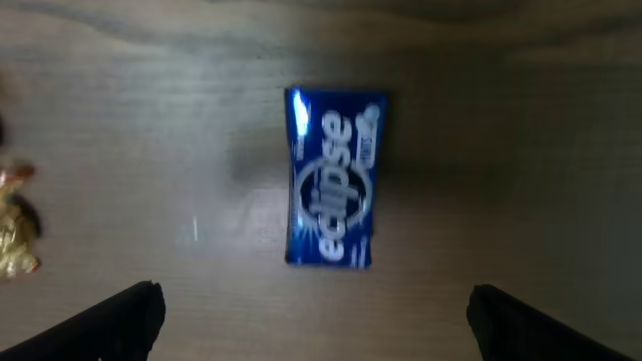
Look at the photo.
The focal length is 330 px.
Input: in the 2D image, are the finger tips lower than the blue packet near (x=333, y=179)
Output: yes
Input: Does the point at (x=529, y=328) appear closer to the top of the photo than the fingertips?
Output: no
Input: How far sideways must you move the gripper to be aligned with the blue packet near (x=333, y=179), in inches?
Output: 0.2 inches right
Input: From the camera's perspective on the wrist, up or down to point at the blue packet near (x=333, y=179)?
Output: up
